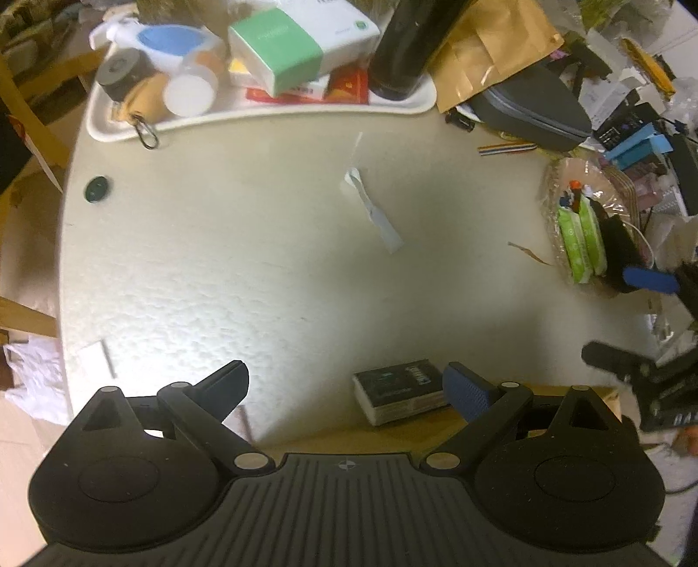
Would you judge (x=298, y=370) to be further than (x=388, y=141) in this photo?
No

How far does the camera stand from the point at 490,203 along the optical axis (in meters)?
0.356

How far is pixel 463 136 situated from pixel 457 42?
0.432 feet

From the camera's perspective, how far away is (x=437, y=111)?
365 millimetres

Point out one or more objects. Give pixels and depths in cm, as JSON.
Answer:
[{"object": "twisted white paper strip", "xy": [371, 210], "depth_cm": 30.4}, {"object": "small black box", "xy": [399, 391], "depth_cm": 24.6}, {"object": "beige table", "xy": [218, 271], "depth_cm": 27.3}, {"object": "dark button", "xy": [97, 189], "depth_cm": 24.9}]

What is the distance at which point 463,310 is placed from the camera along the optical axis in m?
0.323

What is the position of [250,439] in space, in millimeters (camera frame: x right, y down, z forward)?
(-84, 131, 255)

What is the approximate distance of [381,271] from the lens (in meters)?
0.308

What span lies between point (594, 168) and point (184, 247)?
593mm

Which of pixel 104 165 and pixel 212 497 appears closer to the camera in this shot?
pixel 212 497

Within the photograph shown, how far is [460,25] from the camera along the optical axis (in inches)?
11.51

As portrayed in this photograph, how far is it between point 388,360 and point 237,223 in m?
0.189

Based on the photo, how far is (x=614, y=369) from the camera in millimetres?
139

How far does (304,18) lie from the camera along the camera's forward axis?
23.5cm

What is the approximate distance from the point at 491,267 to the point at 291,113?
11.04 inches

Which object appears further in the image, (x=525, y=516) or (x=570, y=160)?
(x=570, y=160)

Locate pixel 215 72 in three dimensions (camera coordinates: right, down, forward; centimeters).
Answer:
(-12.9, -21.6, 24.9)

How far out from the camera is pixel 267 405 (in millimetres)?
264
